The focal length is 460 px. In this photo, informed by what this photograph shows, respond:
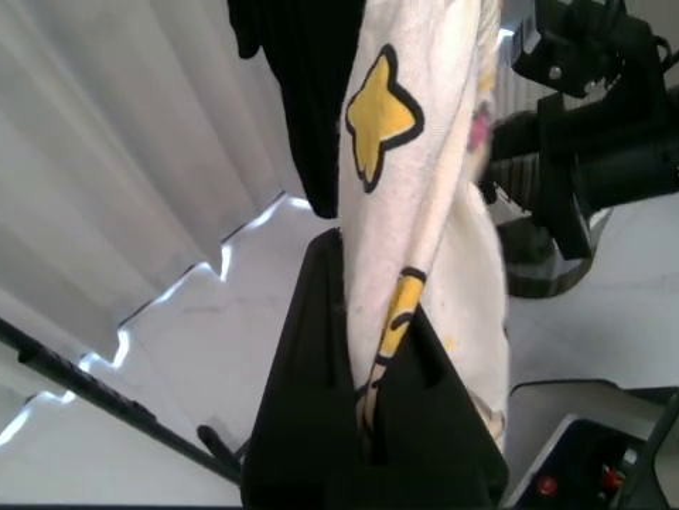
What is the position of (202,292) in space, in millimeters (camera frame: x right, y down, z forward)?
(-446, 123, 1472)

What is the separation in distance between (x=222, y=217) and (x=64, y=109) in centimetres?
61.0

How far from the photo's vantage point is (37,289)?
114.5 cm

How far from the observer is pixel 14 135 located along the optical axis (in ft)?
3.14

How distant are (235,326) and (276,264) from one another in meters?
0.24

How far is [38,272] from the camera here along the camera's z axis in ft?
3.79

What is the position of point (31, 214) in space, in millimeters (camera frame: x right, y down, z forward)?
(-763, -100, 1079)

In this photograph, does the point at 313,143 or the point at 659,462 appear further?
the point at 313,143

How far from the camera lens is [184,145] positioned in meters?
1.29

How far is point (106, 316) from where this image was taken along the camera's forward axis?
54.47 inches

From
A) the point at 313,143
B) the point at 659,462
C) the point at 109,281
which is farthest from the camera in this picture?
the point at 109,281

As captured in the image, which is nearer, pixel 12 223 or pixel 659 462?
pixel 659 462

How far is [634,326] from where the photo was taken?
1.15 meters

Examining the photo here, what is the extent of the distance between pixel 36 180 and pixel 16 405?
722 mm

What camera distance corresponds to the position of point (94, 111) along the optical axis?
1054mm

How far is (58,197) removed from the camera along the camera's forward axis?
3.626 feet

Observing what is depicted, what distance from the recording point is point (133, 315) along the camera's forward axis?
57.46 inches

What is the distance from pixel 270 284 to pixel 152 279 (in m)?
0.39

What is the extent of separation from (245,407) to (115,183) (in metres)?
0.69

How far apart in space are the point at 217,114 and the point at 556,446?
1.15 m

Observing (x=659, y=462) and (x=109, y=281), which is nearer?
(x=659, y=462)

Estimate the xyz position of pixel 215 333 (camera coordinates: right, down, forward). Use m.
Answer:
(-0.376, 0.239, 1.369)

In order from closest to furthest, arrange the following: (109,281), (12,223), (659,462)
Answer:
(659,462) → (12,223) → (109,281)
